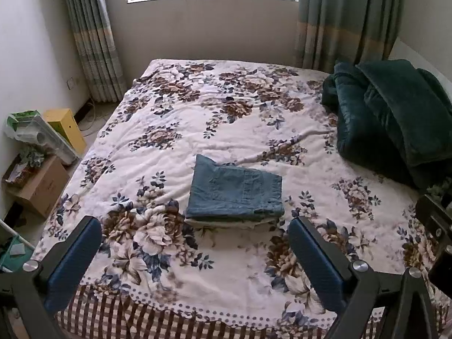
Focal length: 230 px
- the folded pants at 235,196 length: 0.32m
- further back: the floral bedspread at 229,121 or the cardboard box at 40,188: the cardboard box
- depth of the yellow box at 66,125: 1.68m
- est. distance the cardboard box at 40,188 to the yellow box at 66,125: 0.58m
